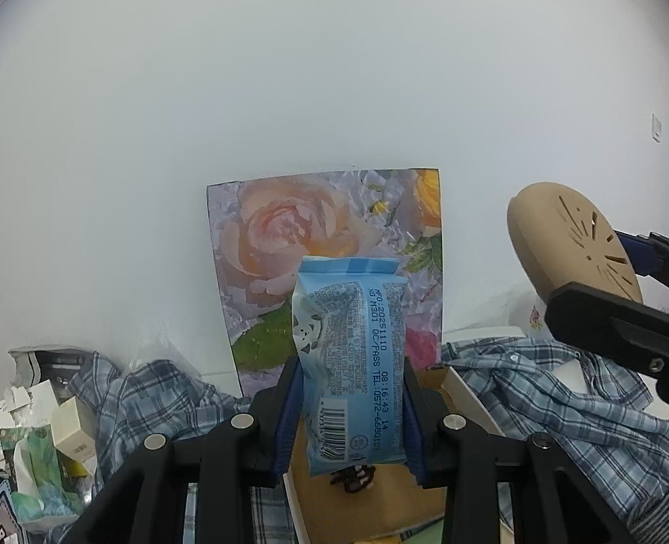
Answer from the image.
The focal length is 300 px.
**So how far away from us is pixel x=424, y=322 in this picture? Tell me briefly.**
Roughly 40.3 centimeters from the viewpoint.

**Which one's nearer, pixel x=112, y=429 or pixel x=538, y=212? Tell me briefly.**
Pixel x=538, y=212 is the nearer one.

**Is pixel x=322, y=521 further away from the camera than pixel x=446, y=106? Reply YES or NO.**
NO.

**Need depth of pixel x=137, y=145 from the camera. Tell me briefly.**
About 29.8 centimeters.

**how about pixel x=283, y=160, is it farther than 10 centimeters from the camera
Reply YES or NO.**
YES.

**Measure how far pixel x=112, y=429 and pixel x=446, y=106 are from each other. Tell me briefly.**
approx 61.2 centimeters

